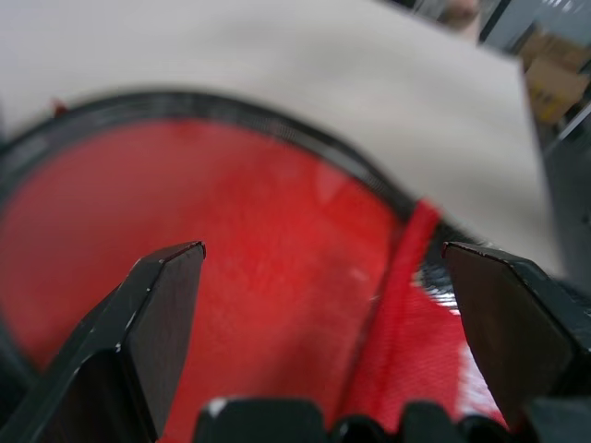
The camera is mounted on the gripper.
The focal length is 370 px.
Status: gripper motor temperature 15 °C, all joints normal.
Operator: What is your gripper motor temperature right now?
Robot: 15 °C
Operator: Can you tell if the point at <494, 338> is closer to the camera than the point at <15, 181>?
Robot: Yes
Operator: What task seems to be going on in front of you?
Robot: Handling a red fabric item
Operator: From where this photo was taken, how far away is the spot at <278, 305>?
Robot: 14.8 cm
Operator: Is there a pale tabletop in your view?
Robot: Yes, there is
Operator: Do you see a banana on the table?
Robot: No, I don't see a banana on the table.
